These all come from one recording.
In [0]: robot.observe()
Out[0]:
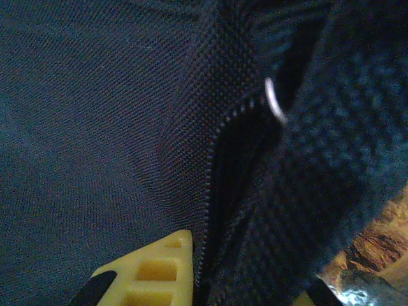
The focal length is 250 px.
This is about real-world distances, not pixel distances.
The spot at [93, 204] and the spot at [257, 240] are 11.0 cm apart.
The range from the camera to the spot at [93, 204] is 13.3 cm.
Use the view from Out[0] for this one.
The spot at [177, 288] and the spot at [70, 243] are 10.6 cm apart.
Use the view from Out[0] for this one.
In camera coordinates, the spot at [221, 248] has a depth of 6.8 cm.
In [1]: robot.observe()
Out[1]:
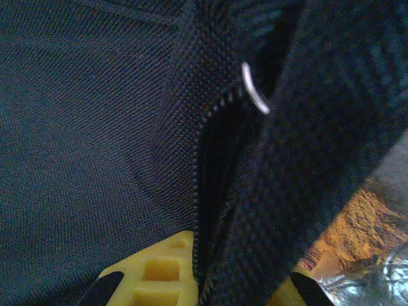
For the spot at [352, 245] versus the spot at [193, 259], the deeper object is the spot at [352, 245].
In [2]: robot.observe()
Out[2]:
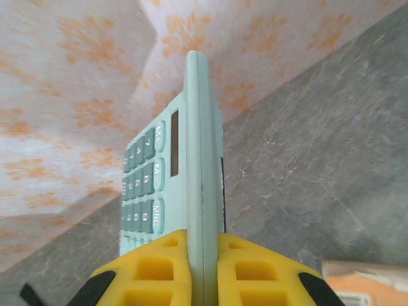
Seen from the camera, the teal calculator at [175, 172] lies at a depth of 11.5 cm.
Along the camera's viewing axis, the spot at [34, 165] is 34.4 cm out.
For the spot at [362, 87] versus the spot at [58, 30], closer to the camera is the spot at [58, 30].
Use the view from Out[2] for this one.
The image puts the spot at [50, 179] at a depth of 37.8 cm.
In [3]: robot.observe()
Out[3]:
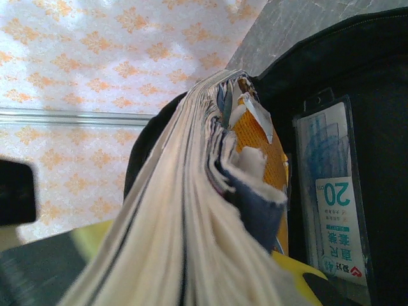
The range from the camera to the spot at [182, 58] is 56.3 cm.
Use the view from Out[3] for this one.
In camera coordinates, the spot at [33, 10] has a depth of 41.0 cm.
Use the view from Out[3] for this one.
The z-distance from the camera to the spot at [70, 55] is 51.1 cm.
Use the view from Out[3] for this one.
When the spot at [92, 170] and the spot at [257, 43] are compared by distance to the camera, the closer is the spot at [257, 43].
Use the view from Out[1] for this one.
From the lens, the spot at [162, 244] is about 8.0 cm away.
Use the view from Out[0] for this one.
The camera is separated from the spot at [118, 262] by 6.8 cm.
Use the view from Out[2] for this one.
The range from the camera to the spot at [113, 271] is 6.4 cm.
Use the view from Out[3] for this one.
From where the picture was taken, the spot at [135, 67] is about 57.3 cm away.
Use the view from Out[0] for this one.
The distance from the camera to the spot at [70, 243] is 13.6 cm.
